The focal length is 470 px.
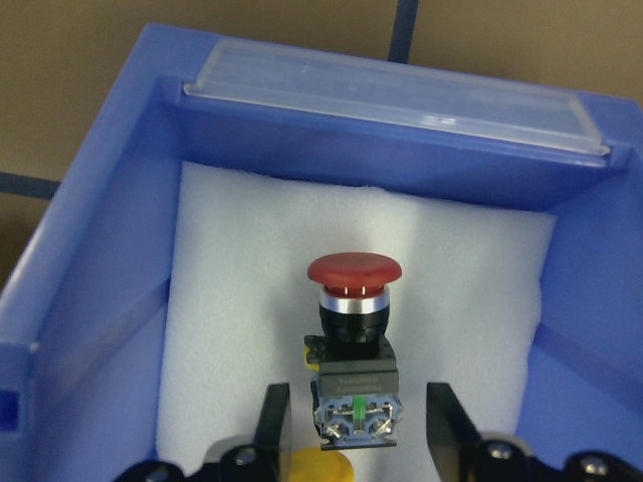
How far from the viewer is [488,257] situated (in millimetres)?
216

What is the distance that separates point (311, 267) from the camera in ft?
0.629

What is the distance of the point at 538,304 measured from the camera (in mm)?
221

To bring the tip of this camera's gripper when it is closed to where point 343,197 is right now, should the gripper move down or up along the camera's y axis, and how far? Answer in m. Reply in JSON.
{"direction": "up", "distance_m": 0.078}

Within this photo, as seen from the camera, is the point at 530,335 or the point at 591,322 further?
the point at 530,335

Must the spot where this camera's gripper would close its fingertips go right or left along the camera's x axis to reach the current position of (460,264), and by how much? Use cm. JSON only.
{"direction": "right", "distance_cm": 5.1}

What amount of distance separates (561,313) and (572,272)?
0.064ft

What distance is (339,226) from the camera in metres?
0.209

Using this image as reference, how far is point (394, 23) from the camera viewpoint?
0.740 ft

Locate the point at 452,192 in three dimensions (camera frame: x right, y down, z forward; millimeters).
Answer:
(58, -23, 209)

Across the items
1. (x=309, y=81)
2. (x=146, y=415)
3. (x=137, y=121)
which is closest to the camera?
(x=137, y=121)

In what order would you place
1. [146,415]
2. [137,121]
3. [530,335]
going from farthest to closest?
[530,335], [146,415], [137,121]

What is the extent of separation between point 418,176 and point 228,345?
0.114m

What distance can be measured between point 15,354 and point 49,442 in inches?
1.17

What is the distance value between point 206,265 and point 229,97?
0.253ft

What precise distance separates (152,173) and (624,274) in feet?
0.579

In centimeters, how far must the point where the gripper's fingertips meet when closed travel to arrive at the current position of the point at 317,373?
3.3

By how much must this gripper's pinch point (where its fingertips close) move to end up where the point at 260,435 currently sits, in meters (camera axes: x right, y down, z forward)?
(-0.029, -0.007, -0.037)

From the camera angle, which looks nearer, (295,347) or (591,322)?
(591,322)

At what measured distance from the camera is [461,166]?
0.187 meters

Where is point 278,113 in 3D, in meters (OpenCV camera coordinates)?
(-0.016, -0.046, 0.166)

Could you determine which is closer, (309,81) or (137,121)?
(137,121)

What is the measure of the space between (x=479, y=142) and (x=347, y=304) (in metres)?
0.079

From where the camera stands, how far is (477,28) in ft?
0.750

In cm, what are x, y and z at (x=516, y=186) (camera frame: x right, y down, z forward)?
(8.3, -2.4, 19.9)

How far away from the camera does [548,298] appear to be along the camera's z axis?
21.6 centimetres

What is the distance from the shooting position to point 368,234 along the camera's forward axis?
0.210m
